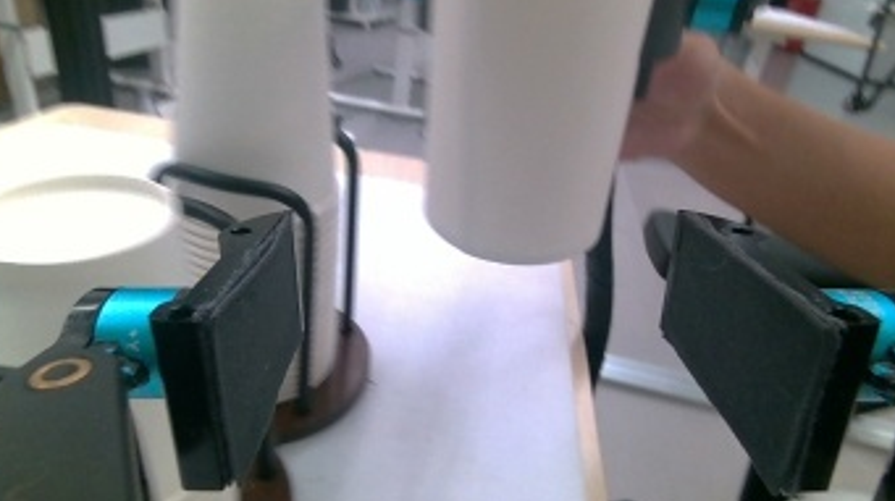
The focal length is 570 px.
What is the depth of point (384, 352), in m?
0.337
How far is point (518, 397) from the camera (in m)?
0.320
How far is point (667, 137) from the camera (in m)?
0.271
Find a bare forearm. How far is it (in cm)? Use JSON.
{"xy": [880, 200], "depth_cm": 30.5}
